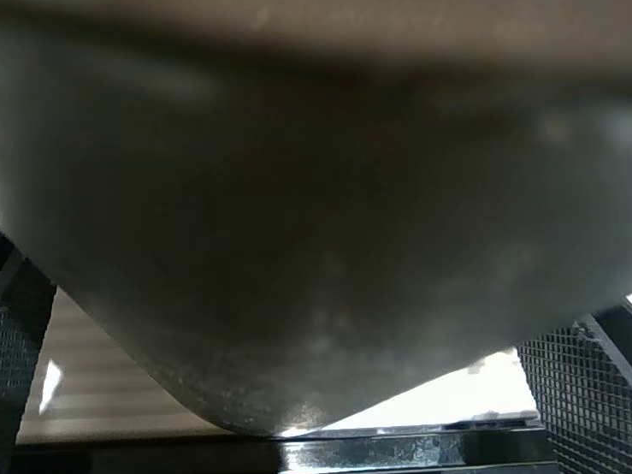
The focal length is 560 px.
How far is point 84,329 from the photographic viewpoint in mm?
120

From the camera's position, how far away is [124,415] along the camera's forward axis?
112mm

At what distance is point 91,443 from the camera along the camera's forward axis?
10.8 cm

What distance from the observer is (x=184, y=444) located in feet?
0.36
